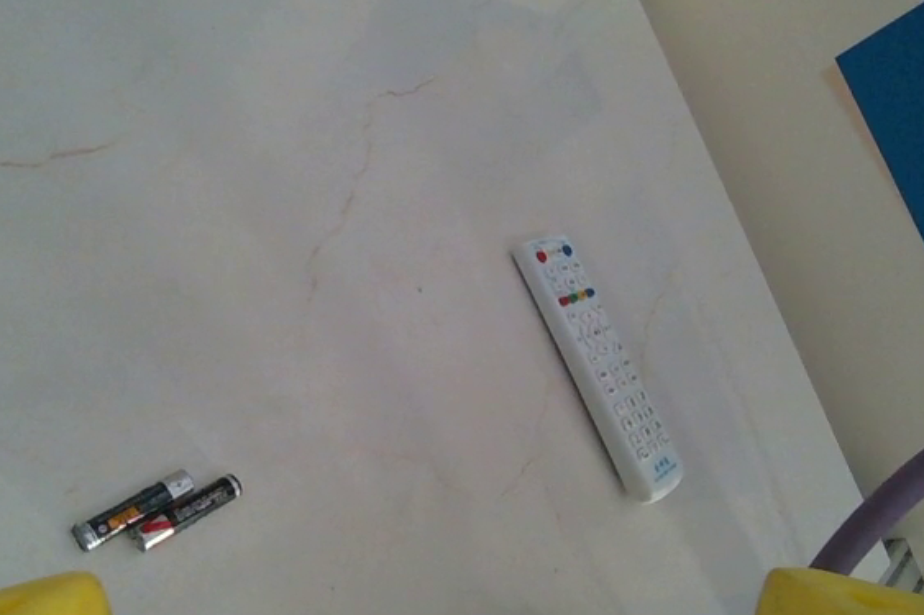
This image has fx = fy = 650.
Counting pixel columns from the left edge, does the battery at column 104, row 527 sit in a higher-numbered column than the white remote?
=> no
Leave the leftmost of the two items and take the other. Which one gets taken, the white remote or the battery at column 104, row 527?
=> the white remote
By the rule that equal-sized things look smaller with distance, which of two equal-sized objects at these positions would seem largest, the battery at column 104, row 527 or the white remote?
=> the battery
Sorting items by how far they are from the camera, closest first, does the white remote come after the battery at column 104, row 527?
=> yes
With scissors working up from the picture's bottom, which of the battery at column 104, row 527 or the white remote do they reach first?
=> the battery
